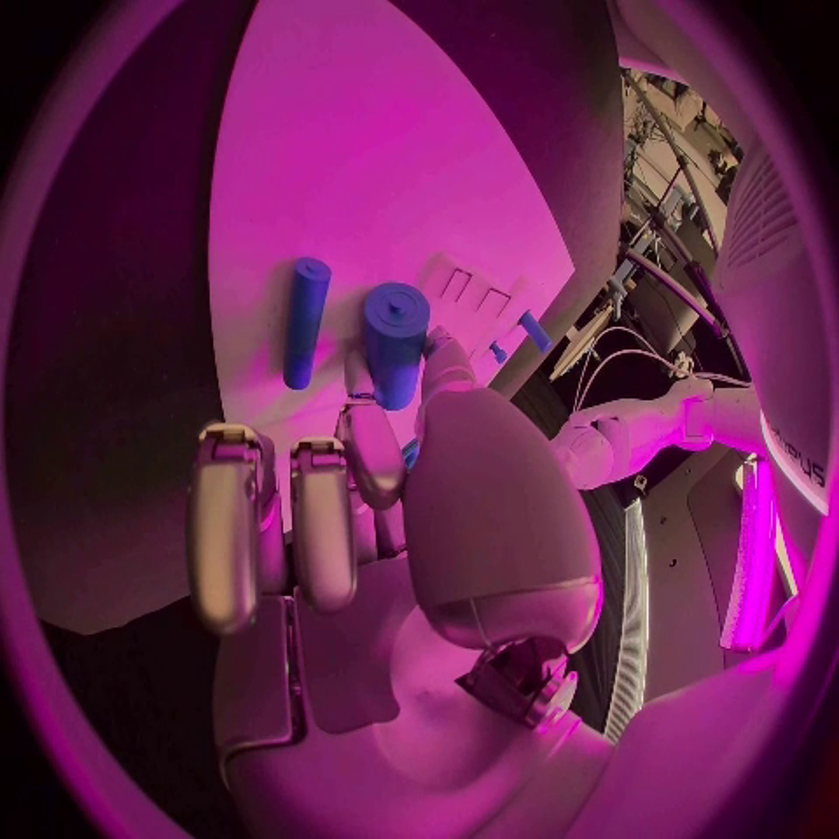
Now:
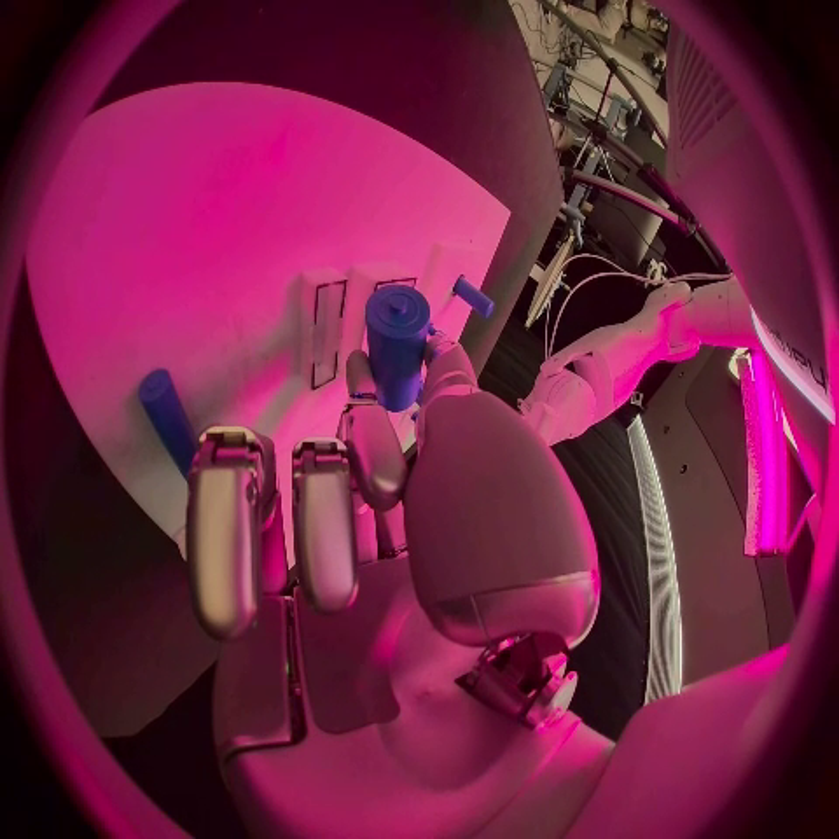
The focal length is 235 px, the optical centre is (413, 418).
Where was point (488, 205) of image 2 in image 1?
[562, 258]
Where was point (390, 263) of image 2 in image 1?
[491, 275]
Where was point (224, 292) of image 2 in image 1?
[390, 228]
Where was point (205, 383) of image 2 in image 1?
[337, 297]
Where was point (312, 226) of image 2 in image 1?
[461, 217]
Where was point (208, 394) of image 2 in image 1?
[334, 308]
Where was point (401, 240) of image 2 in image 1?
[503, 260]
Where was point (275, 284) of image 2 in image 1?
[422, 246]
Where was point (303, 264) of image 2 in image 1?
[444, 243]
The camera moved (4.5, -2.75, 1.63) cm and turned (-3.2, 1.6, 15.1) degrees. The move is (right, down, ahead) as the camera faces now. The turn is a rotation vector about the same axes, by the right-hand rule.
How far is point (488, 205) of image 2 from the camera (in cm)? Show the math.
Same point in image 1: (562, 258)
Lens distortion: too large to triangulate
Depth by eye ≈ 19.7 cm
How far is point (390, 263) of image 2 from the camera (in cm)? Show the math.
Same point in image 1: (491, 275)
Lens distortion: too large to triangulate
Depth by eye ≈ 14.3 cm
